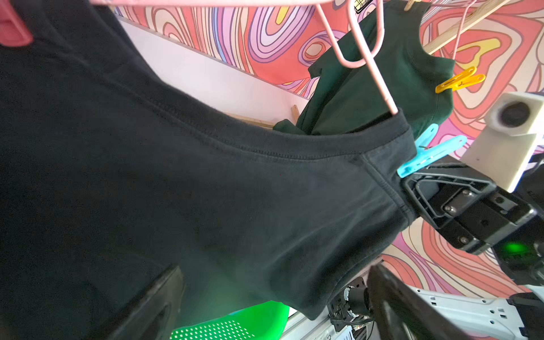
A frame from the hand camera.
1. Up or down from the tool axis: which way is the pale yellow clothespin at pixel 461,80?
up
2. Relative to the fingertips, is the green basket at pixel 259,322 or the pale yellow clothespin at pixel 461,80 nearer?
the green basket
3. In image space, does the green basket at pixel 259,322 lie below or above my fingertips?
below
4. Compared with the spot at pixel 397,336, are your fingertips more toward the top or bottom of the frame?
top
